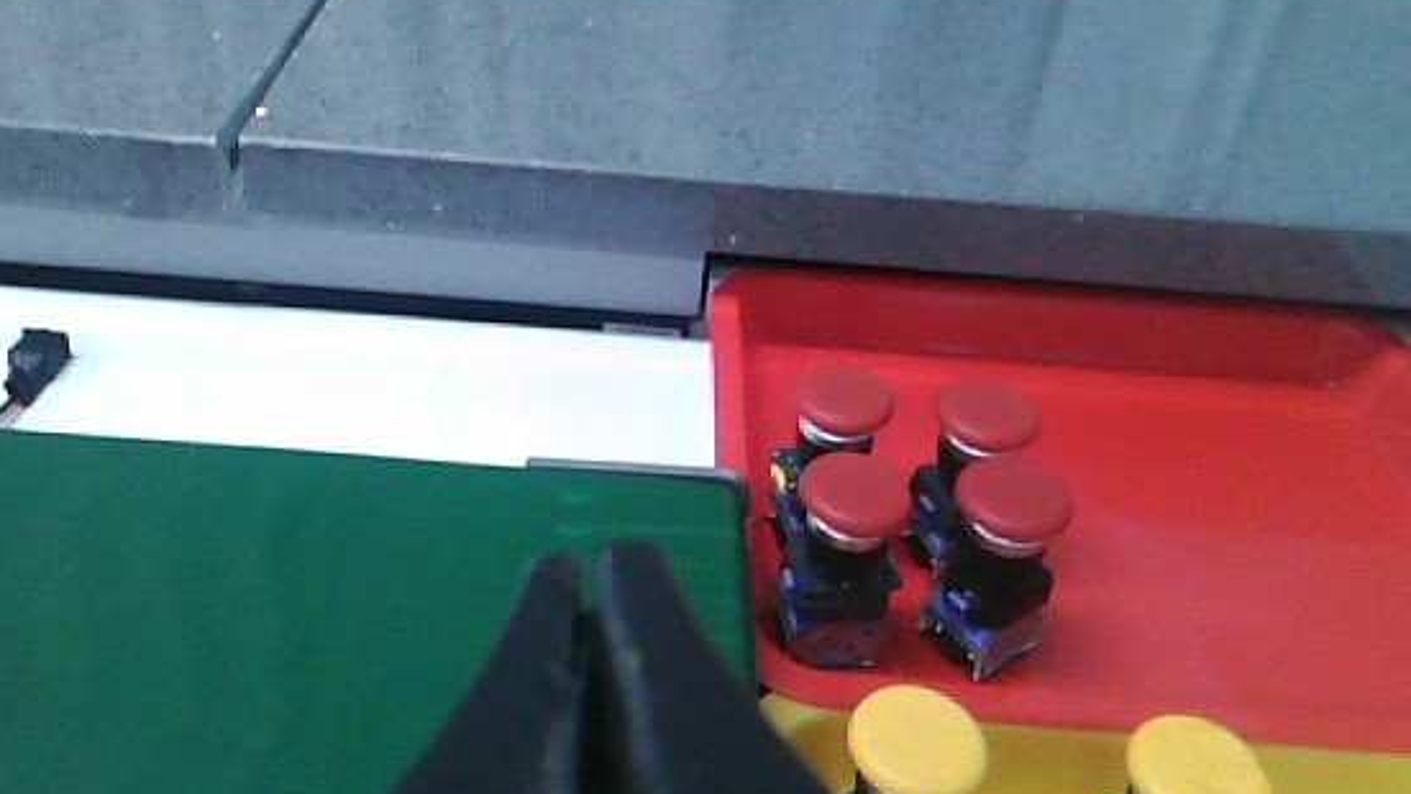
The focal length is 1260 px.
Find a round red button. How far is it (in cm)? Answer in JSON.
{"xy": [992, 416], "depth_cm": 46.3}
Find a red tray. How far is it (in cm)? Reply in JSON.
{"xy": [1225, 441], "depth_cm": 57.1}
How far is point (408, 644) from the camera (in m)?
0.378
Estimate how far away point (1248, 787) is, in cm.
34.1
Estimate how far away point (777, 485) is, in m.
0.497
